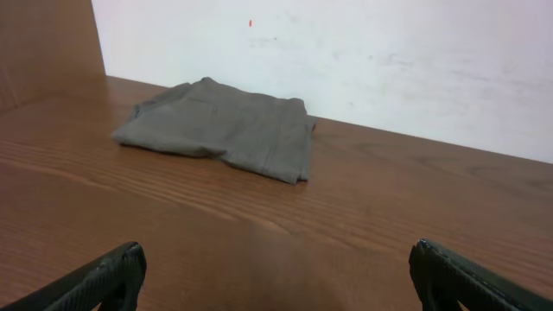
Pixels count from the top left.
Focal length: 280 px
Operator: The spot at pixel (511, 224) and the spot at pixel (289, 75): which one is nearer to the camera?
Robot: The spot at pixel (511, 224)
Operator: The spot at pixel (270, 269) vs the spot at pixel (147, 22), which is nearer the lens?
Robot: The spot at pixel (270, 269)
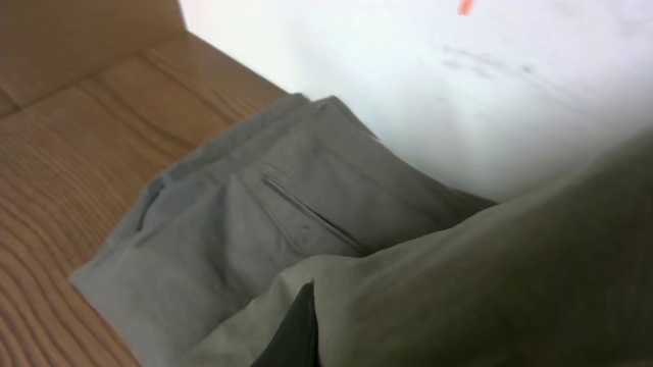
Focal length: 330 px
Operator: The spot at pixel (342, 177) and the spot at pixel (222, 335): which one is nearer to the camera?
Robot: The spot at pixel (222, 335)
Operator: The spot at pixel (124, 201) vs the spot at pixel (206, 101), which is nearer the lens?
Robot: The spot at pixel (124, 201)
